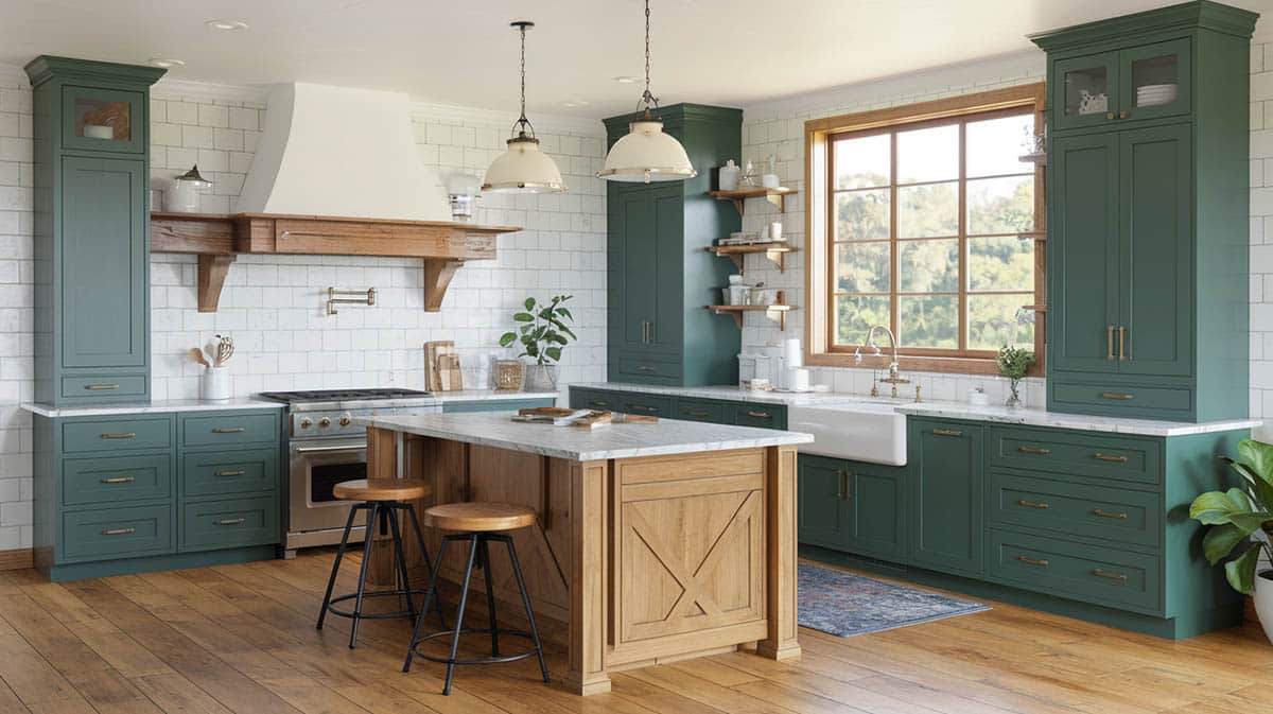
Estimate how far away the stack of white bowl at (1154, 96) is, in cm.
560.5
